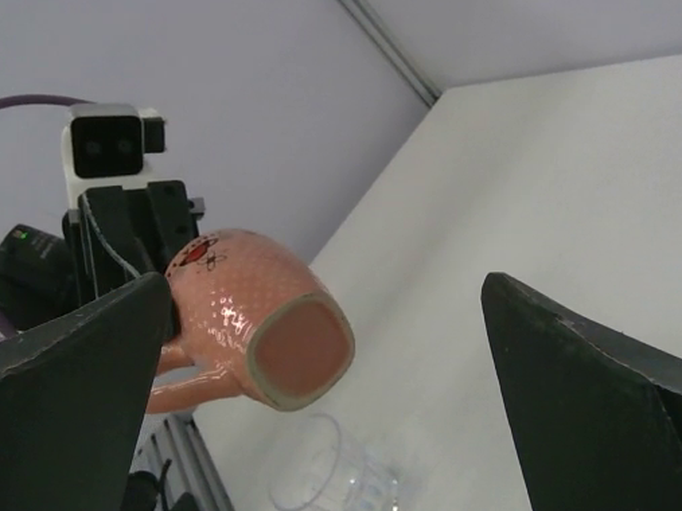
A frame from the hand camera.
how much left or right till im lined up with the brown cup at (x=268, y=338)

Looks like 0.022 m to the left.

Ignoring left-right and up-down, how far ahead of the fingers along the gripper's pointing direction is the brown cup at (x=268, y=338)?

0.007 m from the fingertips.

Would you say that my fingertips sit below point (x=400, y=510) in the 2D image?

No.

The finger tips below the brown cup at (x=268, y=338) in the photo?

No.

